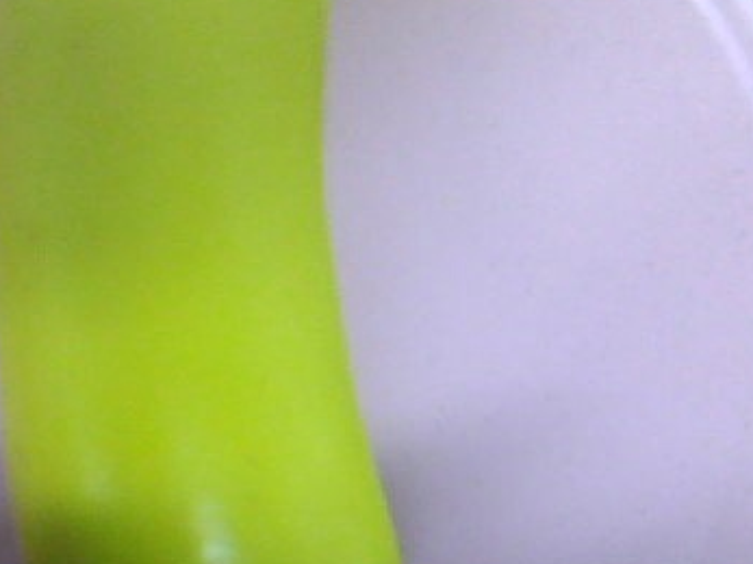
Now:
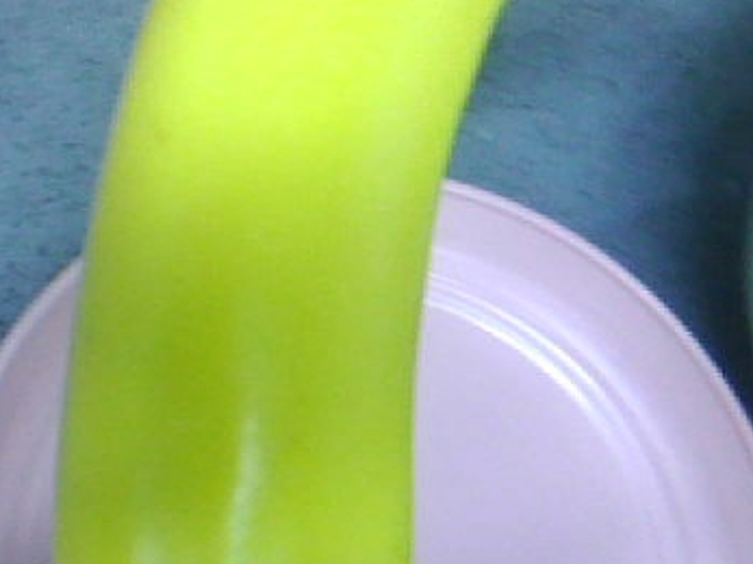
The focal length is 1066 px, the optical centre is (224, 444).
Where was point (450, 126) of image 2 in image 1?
out of view
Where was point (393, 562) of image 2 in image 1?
moved
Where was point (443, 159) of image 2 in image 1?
out of view
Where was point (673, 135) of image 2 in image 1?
out of view
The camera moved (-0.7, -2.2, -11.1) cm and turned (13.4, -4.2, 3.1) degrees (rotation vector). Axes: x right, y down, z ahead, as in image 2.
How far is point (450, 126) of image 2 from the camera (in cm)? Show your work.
In image 1: out of view, so can't triangulate
Depth by eye ≈ 11.1 cm
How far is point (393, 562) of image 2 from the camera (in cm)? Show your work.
In image 1: it moved, so can't triangulate
Depth by eye ≈ 10.5 cm
